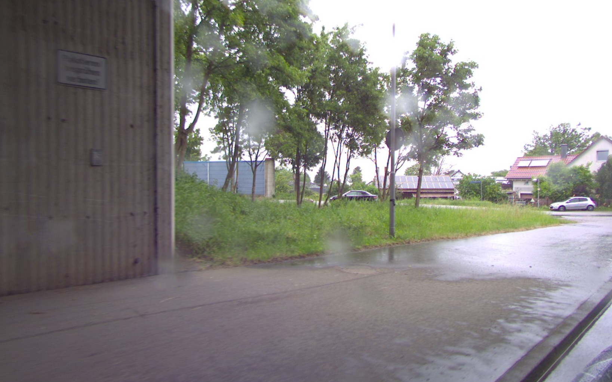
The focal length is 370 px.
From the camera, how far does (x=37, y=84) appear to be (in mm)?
4539

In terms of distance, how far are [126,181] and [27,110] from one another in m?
1.42

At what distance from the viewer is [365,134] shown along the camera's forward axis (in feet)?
61.2

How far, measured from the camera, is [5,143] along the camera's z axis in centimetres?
432

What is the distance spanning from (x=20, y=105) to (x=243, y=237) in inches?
181

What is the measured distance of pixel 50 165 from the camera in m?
4.62

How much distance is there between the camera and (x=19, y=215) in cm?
443

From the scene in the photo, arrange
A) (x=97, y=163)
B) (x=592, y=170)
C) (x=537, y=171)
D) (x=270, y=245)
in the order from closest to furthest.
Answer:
(x=97, y=163)
(x=270, y=245)
(x=592, y=170)
(x=537, y=171)

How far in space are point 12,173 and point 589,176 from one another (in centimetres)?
5323

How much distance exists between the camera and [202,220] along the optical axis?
7860 mm

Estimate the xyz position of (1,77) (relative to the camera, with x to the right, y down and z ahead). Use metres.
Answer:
(-3.62, -1.30, 4.30)

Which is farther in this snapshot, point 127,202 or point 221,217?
point 221,217

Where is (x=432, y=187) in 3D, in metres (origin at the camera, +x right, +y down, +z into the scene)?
(16.76, -0.47, 49.70)

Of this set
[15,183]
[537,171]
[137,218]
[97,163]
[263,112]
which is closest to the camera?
[15,183]

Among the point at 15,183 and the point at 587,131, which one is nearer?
the point at 15,183

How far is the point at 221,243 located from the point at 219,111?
2399cm

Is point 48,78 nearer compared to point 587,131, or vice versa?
point 48,78

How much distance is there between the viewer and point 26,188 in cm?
446

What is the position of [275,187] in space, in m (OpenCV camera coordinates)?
(-4.40, -0.54, 53.75)

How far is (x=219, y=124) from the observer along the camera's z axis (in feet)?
97.2

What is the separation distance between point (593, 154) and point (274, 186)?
1545 inches

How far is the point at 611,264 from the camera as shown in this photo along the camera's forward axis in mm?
7225

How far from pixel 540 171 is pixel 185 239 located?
5569 cm
